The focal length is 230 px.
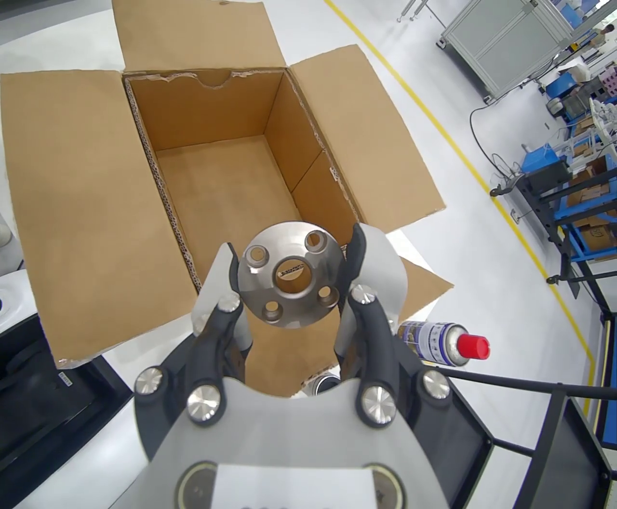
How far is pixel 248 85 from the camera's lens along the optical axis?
0.35m

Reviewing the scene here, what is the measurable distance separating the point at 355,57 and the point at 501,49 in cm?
329.1

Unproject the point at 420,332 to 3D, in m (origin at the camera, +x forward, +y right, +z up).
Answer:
(0.377, 0.205, -0.141)

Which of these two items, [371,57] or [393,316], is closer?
[393,316]

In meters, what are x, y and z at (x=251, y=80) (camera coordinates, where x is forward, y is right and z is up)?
(0.346, -0.072, 0.260)

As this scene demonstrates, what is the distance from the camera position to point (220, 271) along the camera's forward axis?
0.334 feet

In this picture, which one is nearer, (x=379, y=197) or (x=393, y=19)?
(x=379, y=197)

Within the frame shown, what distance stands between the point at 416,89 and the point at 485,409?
2.57m

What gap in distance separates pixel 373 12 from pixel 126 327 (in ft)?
10.92

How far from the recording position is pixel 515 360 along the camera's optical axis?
1.55 m

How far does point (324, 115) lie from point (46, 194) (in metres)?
0.34

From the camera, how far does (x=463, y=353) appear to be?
1.054ft

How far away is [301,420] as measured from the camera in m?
0.06

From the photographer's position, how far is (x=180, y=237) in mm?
249

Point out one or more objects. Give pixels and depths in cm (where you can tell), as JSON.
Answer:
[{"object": "red cap", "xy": [474, 347], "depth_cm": 30.7}, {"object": "round metal flange", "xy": [289, 274]}]

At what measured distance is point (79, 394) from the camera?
53.9cm

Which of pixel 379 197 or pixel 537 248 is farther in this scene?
pixel 537 248

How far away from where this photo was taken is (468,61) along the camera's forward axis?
7.925 feet
